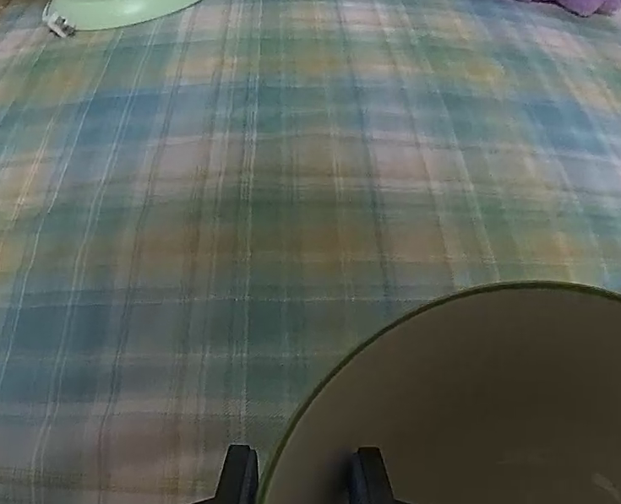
**Tell me the distance from the camera to the spot at pixel 587,13. [cm]**
48.7 centimeters.

**How far does the camera sit from the green-rimmed bowl located at 515,479? [cm]**
13.0 centimeters.

**Is the worktop located at 296,142 further away from the camera than the spot at pixel 509,365? Answer yes or no.**
Yes.

**Estimate depth: the spot at pixel 43,98. [cm]**
34.6 centimeters.

**what is distance of the spot at pixel 533,195 to the camera
[cm]**
29.8 centimeters.

**If you stretched a string from the green-rimmed bowl located at 515,479 straight to the worktop located at 296,142, how long would it be? [cm]**
23.5 centimeters.

**Roughly how far is the spot at pixel 533,195 from the spot at pixel 343,20 in the actual scene? [cm]**
22.9 centimeters.

